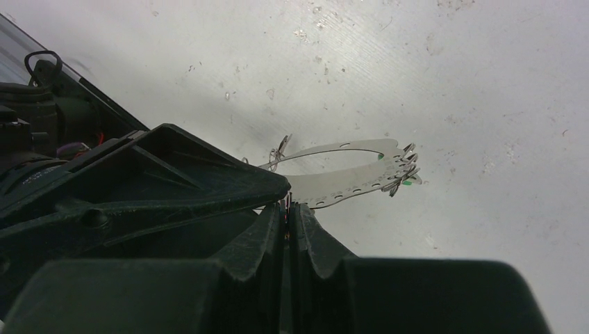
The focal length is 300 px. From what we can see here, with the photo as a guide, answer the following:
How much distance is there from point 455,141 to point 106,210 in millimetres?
362

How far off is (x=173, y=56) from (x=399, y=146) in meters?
0.315

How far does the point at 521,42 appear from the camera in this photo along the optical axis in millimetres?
322

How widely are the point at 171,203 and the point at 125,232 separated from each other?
2.2cm

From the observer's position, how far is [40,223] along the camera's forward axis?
0.358 feet

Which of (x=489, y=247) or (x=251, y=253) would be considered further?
(x=489, y=247)

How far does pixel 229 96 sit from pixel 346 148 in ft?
0.548

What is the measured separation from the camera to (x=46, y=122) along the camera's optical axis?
1.096 ft

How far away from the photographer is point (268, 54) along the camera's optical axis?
376 millimetres

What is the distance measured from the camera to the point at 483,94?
13.40 inches

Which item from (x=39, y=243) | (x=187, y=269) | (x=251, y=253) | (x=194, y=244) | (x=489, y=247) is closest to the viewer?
(x=187, y=269)

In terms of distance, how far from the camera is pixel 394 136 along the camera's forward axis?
0.369m

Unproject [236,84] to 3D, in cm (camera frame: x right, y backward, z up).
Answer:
(-7.3, -39.3, 10.6)

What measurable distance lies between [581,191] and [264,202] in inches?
15.87

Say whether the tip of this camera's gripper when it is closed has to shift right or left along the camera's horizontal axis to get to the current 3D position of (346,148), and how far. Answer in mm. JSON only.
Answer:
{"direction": "right", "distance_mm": 72}

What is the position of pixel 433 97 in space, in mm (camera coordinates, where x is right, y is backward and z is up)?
(165, -351, 81)

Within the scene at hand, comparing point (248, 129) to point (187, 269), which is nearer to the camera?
point (187, 269)

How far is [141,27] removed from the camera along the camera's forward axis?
40.0 centimetres

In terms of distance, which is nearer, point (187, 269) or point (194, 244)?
point (187, 269)

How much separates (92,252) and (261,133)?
291mm

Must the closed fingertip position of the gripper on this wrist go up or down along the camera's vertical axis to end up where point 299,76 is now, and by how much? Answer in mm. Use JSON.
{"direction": "up", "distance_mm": 130}

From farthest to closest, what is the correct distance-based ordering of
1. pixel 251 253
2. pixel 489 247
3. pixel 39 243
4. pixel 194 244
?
1. pixel 489 247
2. pixel 194 244
3. pixel 39 243
4. pixel 251 253

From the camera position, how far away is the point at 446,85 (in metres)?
0.345

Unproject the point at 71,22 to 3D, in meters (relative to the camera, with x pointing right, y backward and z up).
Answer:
(-0.310, -0.418, 0.202)

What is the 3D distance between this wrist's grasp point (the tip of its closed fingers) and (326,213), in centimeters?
26.9

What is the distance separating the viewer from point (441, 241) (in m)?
0.388

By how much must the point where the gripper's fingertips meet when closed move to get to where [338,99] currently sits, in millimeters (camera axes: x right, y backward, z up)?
(60, -223, 101)
